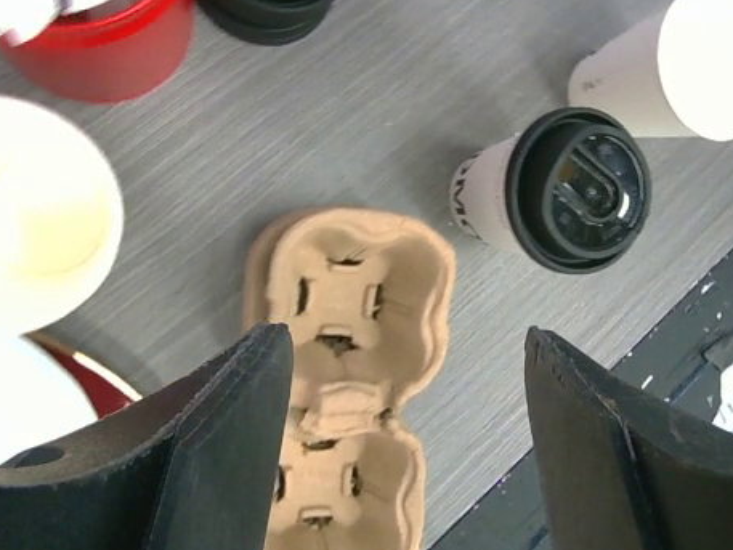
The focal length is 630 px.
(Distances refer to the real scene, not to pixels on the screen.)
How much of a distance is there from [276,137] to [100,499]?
1.135 feet

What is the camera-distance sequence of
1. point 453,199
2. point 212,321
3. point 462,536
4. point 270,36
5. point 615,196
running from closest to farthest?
1. point 615,196
2. point 270,36
3. point 212,321
4. point 453,199
5. point 462,536

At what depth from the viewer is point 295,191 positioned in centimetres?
39.7

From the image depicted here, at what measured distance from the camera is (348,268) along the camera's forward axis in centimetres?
36.6

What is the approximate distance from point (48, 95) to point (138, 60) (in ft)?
0.300

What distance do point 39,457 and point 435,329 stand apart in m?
0.281

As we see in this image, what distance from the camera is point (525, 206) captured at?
318mm

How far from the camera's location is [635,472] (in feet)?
0.245

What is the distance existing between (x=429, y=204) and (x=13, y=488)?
38.4 cm

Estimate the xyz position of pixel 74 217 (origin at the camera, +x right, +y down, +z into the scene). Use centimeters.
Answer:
(-15.5, -3.1, 34.7)

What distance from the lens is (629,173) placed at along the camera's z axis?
0.322 m

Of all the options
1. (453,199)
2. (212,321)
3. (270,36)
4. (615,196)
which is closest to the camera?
(615,196)

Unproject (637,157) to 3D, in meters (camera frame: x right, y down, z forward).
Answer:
(0.144, -0.062, 0.322)

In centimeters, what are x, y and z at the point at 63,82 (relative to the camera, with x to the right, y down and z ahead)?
(-14.6, -9.3, 31.3)

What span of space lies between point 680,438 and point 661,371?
46.2 centimetres

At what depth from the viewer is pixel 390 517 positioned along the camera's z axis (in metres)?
0.361

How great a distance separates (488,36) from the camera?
424 mm

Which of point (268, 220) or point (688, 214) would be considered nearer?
point (268, 220)

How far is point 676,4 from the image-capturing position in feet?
1.102

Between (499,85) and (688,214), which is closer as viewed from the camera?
(499,85)

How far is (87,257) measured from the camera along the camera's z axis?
34.5 cm

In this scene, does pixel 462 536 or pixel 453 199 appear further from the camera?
pixel 462 536

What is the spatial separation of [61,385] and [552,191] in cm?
26.5
